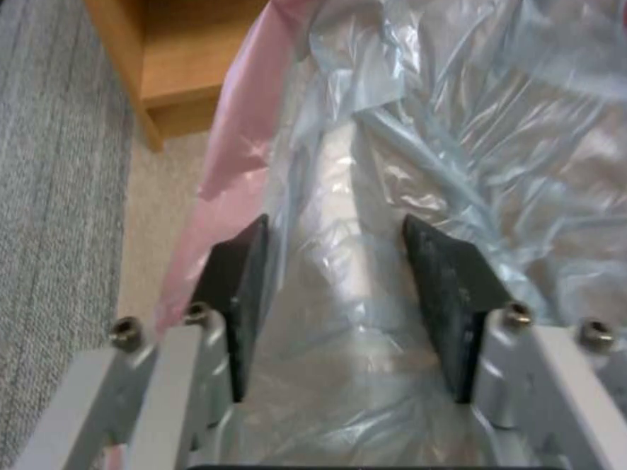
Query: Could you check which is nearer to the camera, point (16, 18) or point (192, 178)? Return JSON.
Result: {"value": "point (192, 178)"}
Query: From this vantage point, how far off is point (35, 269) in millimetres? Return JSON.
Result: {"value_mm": 399}
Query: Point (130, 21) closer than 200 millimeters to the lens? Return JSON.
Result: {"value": false}
